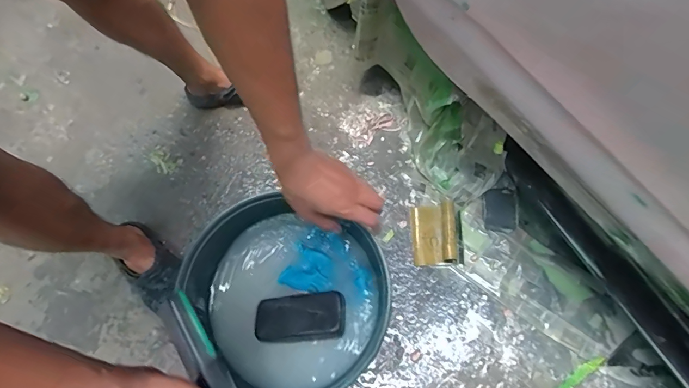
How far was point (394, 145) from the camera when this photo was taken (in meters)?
0.995

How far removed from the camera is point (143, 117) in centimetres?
105.3

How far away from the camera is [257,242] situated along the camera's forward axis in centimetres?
67.8

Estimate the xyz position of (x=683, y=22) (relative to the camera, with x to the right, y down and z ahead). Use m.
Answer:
(0.279, -0.141, 0.328)

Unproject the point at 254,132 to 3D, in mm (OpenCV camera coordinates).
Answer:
(-233, -160, 1038)

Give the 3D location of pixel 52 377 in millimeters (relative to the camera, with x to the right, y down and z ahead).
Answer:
(-247, 155, 337)

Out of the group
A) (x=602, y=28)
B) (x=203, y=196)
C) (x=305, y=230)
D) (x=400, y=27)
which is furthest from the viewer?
(x=203, y=196)

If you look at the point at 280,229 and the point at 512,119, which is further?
the point at 280,229

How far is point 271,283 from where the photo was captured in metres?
0.658

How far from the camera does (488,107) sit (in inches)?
26.35

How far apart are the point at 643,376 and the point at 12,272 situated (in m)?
1.367

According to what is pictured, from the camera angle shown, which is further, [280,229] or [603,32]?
[280,229]

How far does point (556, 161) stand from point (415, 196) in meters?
0.389

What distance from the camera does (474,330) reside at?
83.5cm

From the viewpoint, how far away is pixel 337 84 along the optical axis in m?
1.068

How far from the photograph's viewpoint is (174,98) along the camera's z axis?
1.085 meters

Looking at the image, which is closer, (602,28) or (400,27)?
(602,28)

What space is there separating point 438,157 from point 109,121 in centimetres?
85.2

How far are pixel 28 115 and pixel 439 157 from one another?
106.6 centimetres

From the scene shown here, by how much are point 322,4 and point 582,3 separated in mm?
889

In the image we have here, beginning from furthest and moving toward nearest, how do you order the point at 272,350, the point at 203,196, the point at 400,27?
the point at 203,196
the point at 400,27
the point at 272,350

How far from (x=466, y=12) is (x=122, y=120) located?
0.902m

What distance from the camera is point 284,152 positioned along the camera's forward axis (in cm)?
45.2
